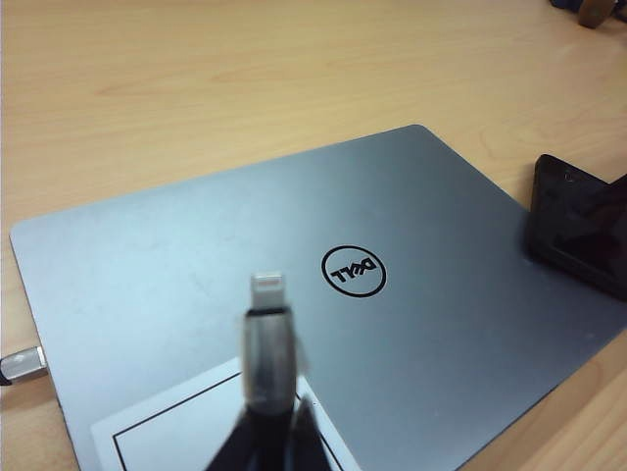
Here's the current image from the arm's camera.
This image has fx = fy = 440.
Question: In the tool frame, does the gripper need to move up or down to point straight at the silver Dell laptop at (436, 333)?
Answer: down

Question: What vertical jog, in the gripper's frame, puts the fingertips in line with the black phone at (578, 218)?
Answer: down: 7.2 cm

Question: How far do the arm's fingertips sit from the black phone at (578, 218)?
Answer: 32.0 cm

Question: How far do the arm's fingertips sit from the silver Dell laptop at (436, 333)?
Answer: 17.2 cm

